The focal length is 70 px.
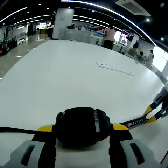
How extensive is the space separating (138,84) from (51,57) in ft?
1.735

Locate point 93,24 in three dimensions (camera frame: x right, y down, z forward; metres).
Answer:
(0.623, -4.420, 4.236)

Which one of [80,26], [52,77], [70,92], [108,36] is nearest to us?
[70,92]

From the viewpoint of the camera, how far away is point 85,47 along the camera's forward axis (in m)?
0.630

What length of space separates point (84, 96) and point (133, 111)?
0.181 metres

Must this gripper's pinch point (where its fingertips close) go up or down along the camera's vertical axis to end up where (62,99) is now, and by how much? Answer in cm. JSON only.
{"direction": "up", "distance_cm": 2.5}

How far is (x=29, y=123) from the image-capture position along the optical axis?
0.118 metres

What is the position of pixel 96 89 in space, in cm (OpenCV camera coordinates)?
(4.1, 1.8, 24.7)

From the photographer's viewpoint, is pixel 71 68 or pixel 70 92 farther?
pixel 71 68

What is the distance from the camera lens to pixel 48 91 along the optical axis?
19.7 centimetres

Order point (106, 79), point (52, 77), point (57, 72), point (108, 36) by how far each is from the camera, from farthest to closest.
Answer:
point (108, 36) > point (106, 79) > point (57, 72) > point (52, 77)

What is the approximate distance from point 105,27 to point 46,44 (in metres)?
5.490

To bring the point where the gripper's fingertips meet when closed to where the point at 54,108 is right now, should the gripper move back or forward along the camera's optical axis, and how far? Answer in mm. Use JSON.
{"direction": "forward", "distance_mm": 52}

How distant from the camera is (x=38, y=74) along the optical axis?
240 millimetres

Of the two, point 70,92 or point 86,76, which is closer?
point 70,92

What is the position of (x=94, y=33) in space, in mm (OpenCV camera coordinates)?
(700, -3510, 4205)

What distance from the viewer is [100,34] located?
13.513ft

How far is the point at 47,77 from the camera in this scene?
0.238m

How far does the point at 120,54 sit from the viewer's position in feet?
2.808

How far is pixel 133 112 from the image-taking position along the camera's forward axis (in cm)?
20.2

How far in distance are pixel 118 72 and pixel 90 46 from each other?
1.664 feet

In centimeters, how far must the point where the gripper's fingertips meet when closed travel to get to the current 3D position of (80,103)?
8.3

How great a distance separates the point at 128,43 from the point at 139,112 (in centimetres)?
504.7

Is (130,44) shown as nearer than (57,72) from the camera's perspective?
No

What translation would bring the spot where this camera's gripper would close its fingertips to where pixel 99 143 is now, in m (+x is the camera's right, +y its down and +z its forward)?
(0.027, 0.064, 0.009)

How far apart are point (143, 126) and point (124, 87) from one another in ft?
0.623

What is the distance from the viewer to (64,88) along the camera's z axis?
220 mm
